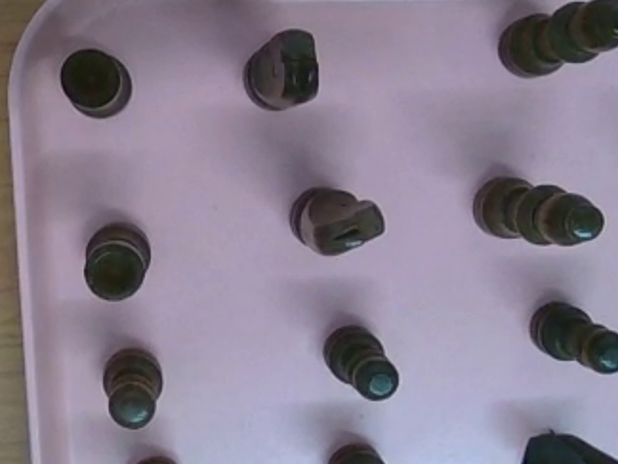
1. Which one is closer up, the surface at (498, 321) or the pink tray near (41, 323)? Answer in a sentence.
When the surface at (498, 321) and the pink tray near (41, 323) are compared by distance to the camera, the closer is the pink tray near (41, 323).
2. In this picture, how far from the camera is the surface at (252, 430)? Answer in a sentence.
The distance from the camera to the surface at (252, 430) is 20.9 cm.
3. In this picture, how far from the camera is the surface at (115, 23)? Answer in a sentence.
Judging by eye, the surface at (115, 23) is 18.8 cm from the camera.
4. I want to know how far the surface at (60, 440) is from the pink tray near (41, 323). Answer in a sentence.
As the crow flies, the surface at (60, 440) to the pink tray near (41, 323) is 3.3 cm.
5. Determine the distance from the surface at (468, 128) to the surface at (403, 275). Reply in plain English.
Straight-line distance, the surface at (468, 128) to the surface at (403, 275): 4.4 cm.
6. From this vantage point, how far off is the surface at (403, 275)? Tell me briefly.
The surface at (403, 275) sits 21.3 cm from the camera.
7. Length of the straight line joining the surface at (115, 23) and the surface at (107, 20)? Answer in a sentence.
The Euclidean distance from the surface at (115, 23) to the surface at (107, 20) measures 0.2 cm.
